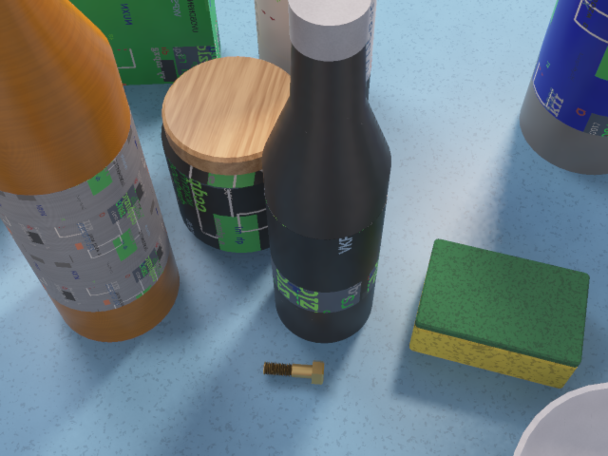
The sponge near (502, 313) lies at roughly 0.42 m from the camera.
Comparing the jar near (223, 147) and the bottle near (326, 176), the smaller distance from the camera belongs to the bottle.
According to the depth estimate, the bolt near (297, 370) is 0.43 m from the camera.
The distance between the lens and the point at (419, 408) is 0.43 m.
